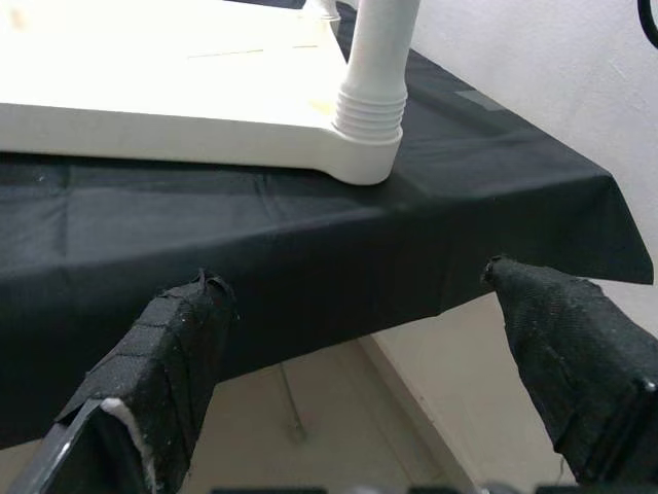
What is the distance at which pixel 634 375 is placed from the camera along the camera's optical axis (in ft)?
0.202

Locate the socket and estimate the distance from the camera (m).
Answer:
(362, 160), 0.282 m

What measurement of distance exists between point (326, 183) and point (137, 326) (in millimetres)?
217

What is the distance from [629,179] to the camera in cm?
42.7

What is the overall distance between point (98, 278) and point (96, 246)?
17 millimetres

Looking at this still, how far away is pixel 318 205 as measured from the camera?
259 mm

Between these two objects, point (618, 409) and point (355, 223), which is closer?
point (618, 409)

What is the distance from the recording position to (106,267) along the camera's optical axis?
0.207 metres

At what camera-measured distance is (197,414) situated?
8.2cm

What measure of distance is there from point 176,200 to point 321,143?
10.2 centimetres

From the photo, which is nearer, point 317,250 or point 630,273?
point 317,250

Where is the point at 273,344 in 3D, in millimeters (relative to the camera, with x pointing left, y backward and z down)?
(39, -278, 66)

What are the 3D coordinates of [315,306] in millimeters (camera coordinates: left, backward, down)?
(12, -279, 41)

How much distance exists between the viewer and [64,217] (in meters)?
0.222

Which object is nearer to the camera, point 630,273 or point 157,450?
point 157,450

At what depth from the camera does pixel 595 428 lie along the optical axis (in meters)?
0.066

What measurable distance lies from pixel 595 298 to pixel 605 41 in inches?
18.53

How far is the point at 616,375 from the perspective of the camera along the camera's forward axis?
2.50 inches
